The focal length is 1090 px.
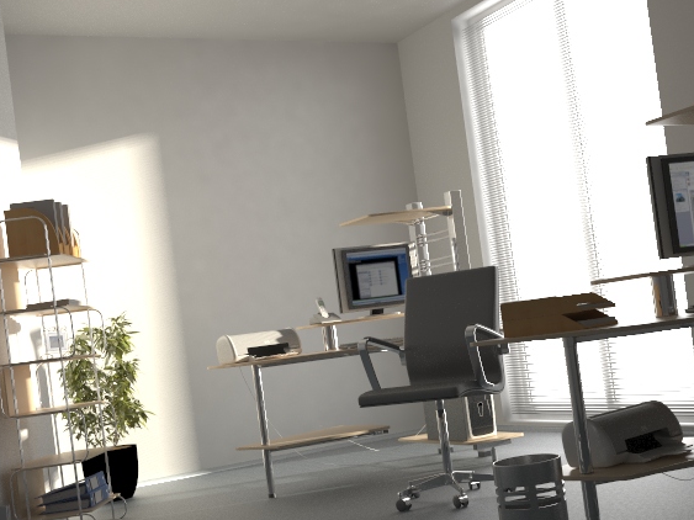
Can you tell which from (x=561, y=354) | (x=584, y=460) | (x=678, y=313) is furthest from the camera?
(x=561, y=354)

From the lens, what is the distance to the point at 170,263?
24.8 feet

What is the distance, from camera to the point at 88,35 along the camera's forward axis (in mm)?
7485

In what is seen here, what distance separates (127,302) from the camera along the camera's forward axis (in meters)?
7.40

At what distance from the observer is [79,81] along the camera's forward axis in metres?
7.44

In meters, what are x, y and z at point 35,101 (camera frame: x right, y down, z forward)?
(-1.99, -1.01, 7.31)

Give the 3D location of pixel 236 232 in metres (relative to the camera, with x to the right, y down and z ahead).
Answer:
(-0.77, -0.19, 7.78)

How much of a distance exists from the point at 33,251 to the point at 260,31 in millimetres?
2880

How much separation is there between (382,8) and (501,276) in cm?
203

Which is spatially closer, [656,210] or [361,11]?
[656,210]

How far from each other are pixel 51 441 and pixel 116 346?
75 centimetres

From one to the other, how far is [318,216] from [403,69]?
4.51 feet

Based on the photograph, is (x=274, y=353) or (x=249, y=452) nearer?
(x=274, y=353)

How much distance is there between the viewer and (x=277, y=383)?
306 inches

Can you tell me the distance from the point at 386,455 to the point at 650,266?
6.85ft

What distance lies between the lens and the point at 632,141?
6.42m

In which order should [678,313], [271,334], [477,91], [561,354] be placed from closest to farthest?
[678,313]
[271,334]
[561,354]
[477,91]

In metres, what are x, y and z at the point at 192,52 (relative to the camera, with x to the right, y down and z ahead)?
(-1.06, -1.44, 7.80)

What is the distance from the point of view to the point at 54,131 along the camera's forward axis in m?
7.34

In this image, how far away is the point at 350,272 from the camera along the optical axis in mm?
6332

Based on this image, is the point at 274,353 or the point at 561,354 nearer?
the point at 274,353

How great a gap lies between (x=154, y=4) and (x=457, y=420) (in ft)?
10.5

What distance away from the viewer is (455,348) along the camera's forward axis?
513cm
